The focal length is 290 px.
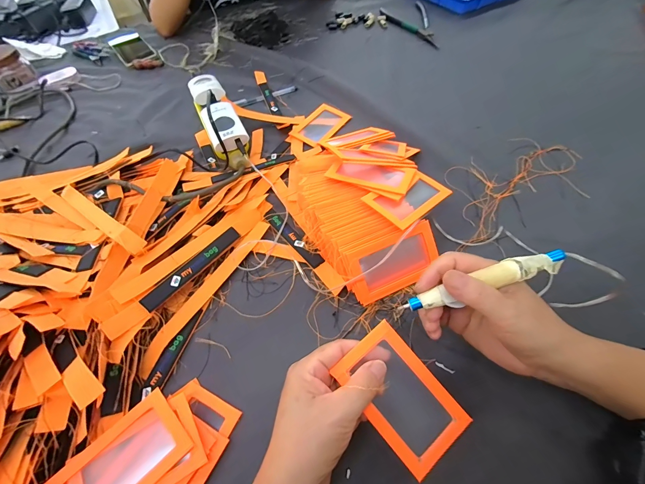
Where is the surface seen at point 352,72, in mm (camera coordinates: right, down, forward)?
(61, -342, 603)

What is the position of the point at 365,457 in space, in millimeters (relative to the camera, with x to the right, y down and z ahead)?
(38, 187, 254)

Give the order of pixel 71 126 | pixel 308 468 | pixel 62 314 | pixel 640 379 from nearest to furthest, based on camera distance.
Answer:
pixel 308 468 < pixel 640 379 < pixel 62 314 < pixel 71 126

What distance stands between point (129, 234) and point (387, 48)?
0.630 metres

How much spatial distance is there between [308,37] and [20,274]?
73.2cm

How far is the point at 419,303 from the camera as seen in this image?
0.795 feet

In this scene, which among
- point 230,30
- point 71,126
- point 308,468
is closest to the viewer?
point 308,468

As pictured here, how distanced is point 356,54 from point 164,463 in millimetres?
746

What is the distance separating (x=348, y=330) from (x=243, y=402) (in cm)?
12.7

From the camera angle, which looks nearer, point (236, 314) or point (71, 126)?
point (236, 314)

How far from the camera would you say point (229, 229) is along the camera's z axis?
1.276 feet

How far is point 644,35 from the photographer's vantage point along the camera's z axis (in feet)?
2.050

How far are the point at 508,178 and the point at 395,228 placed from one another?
22.6cm

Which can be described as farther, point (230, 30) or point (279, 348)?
point (230, 30)

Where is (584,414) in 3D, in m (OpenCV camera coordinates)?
(0.235, 0.155, 0.264)

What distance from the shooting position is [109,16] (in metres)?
0.958

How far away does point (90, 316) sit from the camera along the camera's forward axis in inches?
11.51

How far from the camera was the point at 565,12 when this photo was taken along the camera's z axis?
742 mm

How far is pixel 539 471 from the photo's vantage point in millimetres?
240

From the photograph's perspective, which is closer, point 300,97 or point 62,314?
point 62,314

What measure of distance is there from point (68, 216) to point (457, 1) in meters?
0.926

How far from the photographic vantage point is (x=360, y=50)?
0.656 metres

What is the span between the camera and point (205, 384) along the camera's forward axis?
0.293m
